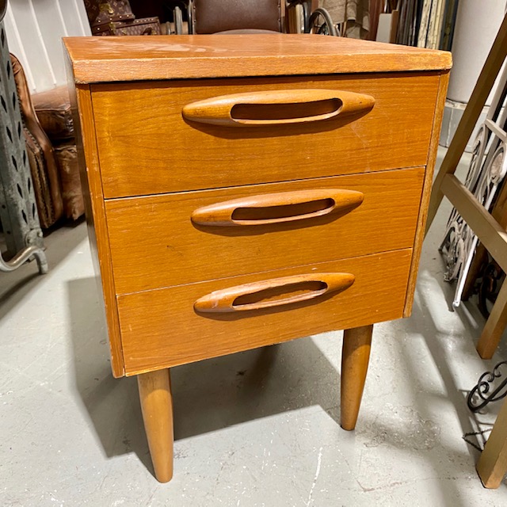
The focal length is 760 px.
Tell me how far into the scene the middle drawer located at (260, 226) sits, measured from the camera. Answer in cm. Digits only. -> 93.1
Estimate depth: the top drawer located at (263, 145). Answer in cm. Digits only. -> 89.1
Between the table side panel located at (95, 216) and the spot at (440, 370), which is at greater depth? -> spot at (440, 370)
